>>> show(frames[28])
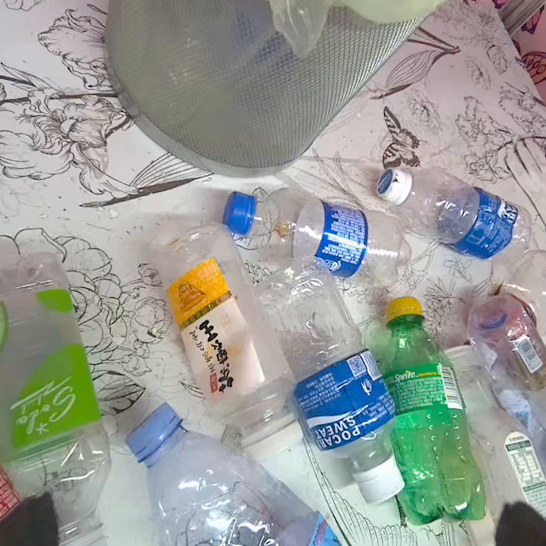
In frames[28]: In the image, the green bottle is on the right.
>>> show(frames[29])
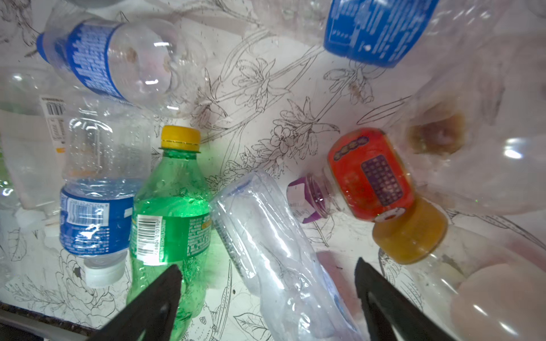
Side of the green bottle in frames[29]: left.
